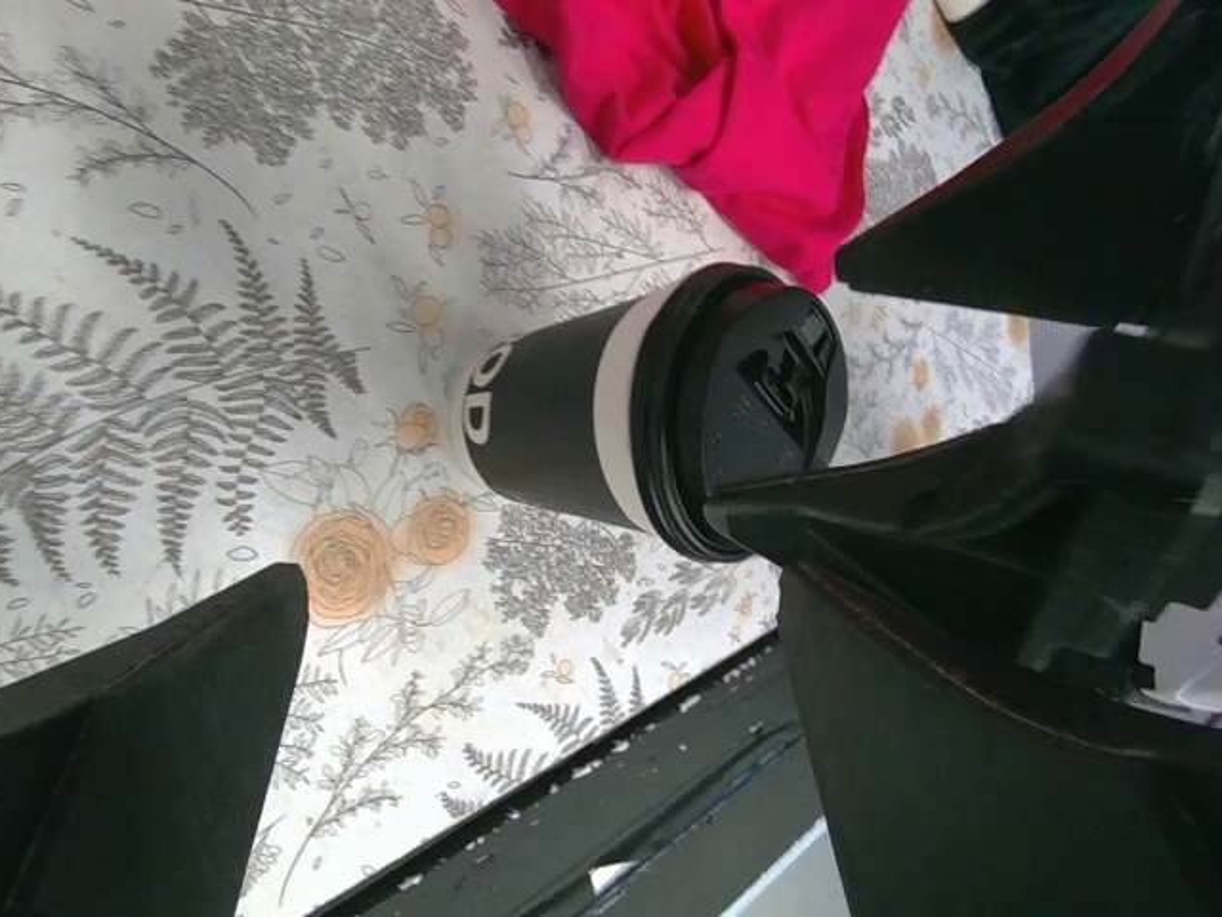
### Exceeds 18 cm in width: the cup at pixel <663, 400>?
no

